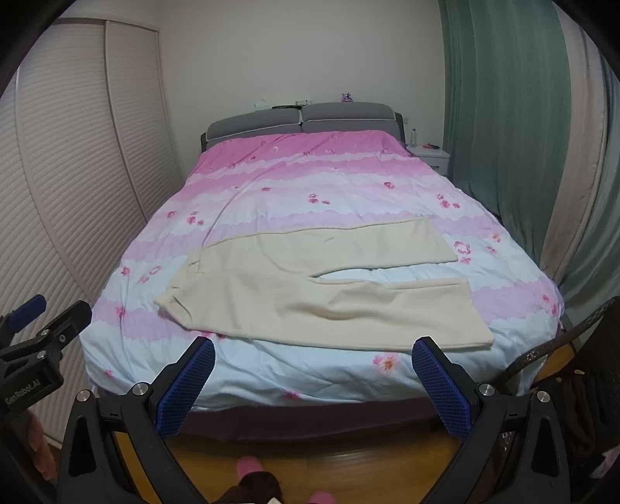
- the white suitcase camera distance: Not in this picture.
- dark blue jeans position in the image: Dark blue jeans not found.
